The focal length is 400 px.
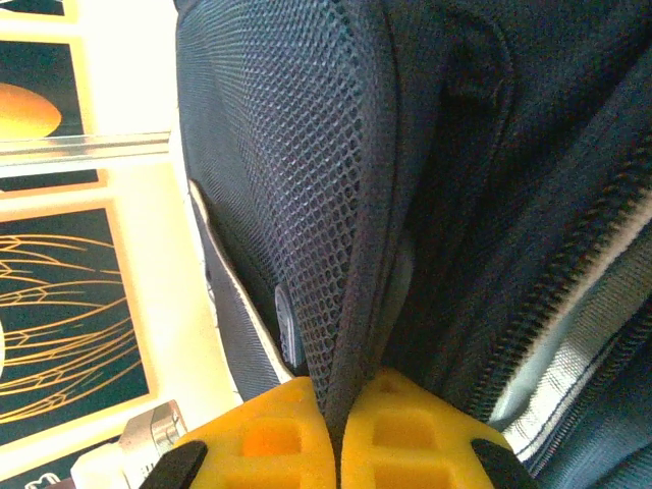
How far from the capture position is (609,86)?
0.067 m

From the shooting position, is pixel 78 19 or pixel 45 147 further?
pixel 45 147

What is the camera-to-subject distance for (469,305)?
0.081 metres

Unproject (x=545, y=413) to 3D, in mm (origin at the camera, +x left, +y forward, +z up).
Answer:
(-47, 86, -35)

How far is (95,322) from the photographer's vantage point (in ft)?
1.993

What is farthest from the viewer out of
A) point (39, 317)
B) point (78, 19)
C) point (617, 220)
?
point (39, 317)

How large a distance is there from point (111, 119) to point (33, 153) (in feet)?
0.416

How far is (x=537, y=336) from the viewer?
73mm

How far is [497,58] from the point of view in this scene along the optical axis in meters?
0.073

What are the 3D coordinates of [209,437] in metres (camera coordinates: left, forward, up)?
(0.019, 0.064, -0.030)

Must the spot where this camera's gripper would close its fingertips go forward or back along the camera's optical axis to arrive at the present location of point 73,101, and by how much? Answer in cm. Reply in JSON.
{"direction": "forward", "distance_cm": 43.6}

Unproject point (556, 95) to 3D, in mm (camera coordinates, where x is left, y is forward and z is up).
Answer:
(-40, 69, 27)

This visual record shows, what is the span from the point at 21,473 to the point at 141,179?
0.452 m

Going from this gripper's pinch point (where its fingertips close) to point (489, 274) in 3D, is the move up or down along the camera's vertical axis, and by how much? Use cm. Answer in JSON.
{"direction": "up", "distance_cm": 2.9}

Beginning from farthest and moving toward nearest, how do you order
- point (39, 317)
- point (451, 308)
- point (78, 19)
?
point (39, 317) > point (78, 19) > point (451, 308)

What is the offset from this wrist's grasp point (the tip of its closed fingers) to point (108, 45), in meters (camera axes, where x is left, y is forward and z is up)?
(0.245, 0.353, 0.262)

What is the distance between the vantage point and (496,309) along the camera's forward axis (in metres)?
0.076

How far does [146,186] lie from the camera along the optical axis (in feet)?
2.221

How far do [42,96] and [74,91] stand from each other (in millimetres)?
39

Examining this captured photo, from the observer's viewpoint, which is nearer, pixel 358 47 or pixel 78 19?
pixel 358 47

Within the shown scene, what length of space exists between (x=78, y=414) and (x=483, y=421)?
66.4 centimetres

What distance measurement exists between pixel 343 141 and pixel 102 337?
65.7 centimetres

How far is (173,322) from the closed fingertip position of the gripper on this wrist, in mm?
616

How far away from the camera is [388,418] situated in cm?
7.0

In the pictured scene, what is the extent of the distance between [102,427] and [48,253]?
0.890ft

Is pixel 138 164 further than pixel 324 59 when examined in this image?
Yes

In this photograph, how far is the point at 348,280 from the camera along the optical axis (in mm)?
69
